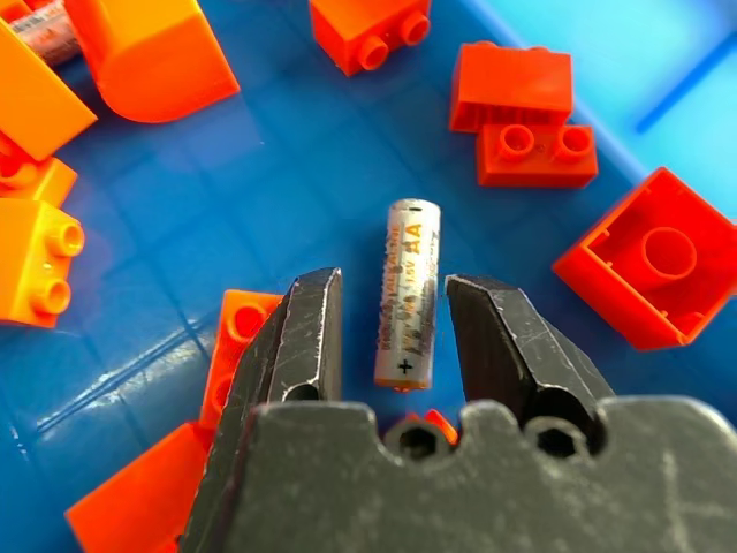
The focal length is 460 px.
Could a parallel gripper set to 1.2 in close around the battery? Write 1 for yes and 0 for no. 1
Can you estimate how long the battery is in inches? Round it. 2 in
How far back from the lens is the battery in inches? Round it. 4 in
